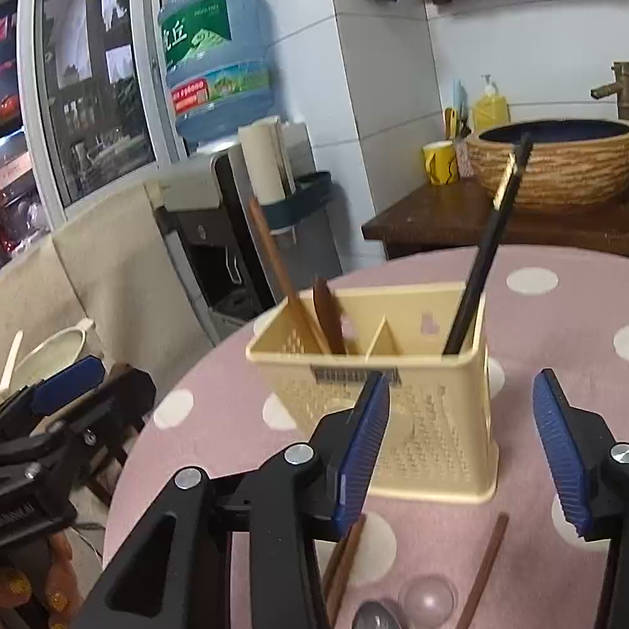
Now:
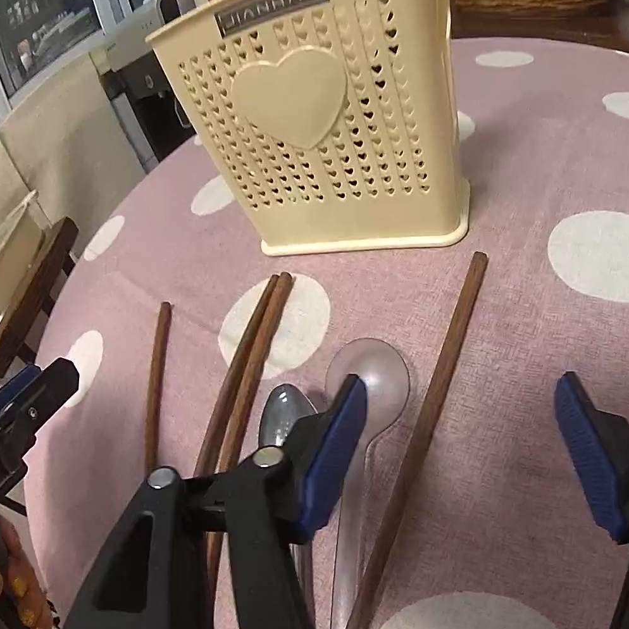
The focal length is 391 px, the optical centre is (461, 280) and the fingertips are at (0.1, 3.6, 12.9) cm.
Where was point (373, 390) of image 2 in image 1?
[428, 605]
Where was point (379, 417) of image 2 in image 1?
[432, 621]
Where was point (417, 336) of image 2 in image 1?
[459, 570]
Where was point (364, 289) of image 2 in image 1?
[421, 532]
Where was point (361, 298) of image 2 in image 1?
[419, 538]
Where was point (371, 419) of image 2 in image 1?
[427, 622]
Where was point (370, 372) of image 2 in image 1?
[426, 593]
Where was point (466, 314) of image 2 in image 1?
[492, 559]
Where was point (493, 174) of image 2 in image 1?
[517, 435]
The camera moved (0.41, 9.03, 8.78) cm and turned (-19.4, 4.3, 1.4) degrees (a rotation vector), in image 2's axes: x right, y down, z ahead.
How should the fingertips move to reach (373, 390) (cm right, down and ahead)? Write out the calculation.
In image 1: (428, 605)
Lens distortion: large, but it has little effect on this depth
Corrected for the turn = (428, 605) rotated by (19.4, -4.3, -1.4) degrees = (412, 427)
Shift in x = 412 - 373 = 39 px
Pixels from centre = 412 - 461 = -49 px
Depth = (focal length * move right - pixels from centre * move ahead) / shift = (391 * 0.41 - (-49) * 8.78) / 39 = (160.31 - (-430.22)) / 39 = 590.53 / 39 = 15.1 cm
Right of the camera: about -3.5 cm
Down from the camera: about 4.4 cm
Offset = (right, down, depth) - fingertips = (-3.5, 4.4, 15.1) - (0.1, 3.6, 12.9) = (-3.6, 0.8, 2.2) cm
Between the fingers? no
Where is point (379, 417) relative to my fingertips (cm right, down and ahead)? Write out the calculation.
In image 1: (432, 621)
Lens distortion: large, but it has little effect on this depth
Corrected for the turn = (432, 621) rotated by (19.4, -4.3, -1.4) degrees = (416, 438)
Shift in x = 416 - 379 = 37 px
Pixels from centre = 416 - 461 = -45 px
Depth = (focal length * move right - pixels from centre * move ahead) / shift = (391 * 0.41 - (-45) * 8.78) / 37 = (160.31 - (-395.1)) / 37 = 555.41 / 37 = 15.0 cm
Right of the camera: about -3.3 cm
Down from the camera: about 5.6 cm
Offset = (right, down, depth) - fingertips = (-3.3, 5.6, 15.0) - (0.1, 3.6, 12.9) = (-3.4, 2.0, 2.1) cm
Between the fingers? no
